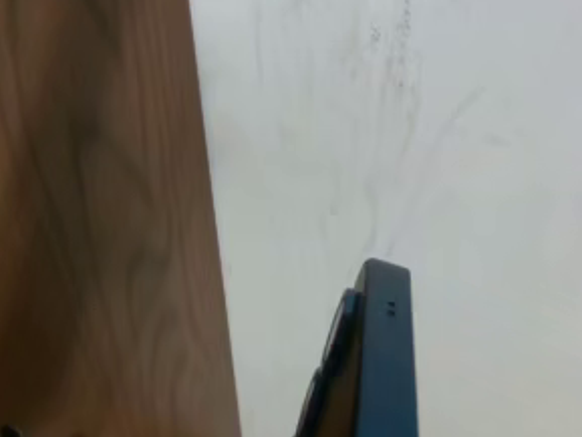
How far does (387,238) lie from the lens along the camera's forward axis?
45.9 cm

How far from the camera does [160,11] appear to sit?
39.5 cm

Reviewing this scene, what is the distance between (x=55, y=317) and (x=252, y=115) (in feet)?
0.629

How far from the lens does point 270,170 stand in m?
0.482

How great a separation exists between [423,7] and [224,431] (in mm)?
605

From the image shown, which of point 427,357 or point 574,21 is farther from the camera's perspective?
point 427,357

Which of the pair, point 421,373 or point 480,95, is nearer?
point 480,95

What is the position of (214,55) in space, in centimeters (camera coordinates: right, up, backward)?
(-5.2, 10.7, -43.6)

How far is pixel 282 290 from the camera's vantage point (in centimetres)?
57.7

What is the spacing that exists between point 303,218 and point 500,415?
0.703 feet

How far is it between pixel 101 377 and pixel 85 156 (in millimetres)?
202

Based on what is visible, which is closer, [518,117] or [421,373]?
[518,117]

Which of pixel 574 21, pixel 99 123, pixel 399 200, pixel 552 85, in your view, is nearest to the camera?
pixel 574 21

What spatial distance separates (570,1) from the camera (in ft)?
0.981

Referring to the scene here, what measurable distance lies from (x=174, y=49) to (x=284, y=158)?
4.15 inches

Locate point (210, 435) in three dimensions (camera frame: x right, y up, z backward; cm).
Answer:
(-9.7, -25.9, -75.9)

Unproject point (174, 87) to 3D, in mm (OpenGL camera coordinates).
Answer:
(-80, 88, -439)

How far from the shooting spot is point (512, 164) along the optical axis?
0.367 m

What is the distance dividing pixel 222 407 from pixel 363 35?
1.704 feet

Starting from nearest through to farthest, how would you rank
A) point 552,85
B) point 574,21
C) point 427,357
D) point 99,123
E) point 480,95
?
1. point 574,21
2. point 552,85
3. point 480,95
4. point 99,123
5. point 427,357

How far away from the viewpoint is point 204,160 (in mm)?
506

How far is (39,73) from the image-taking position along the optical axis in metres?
0.333

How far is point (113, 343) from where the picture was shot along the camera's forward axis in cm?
49.8
